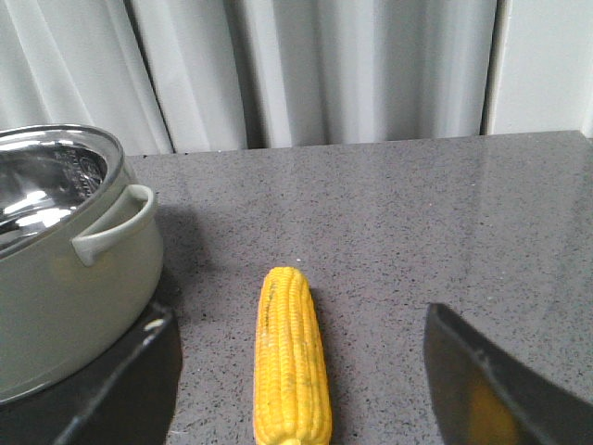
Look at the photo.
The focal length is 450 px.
measured depth of point x=427, y=285: 406mm
point x=68, y=36 vs point x=567, y=209 farther: point x=68, y=36
depth to point x=288, y=220: 512mm
point x=88, y=133 distance from lens: 418mm
point x=537, y=124 camera depth: 613mm
viewer distance to point x=269, y=179: 593mm
Euclidean distance point x=567, y=209 to point x=269, y=179: 341mm
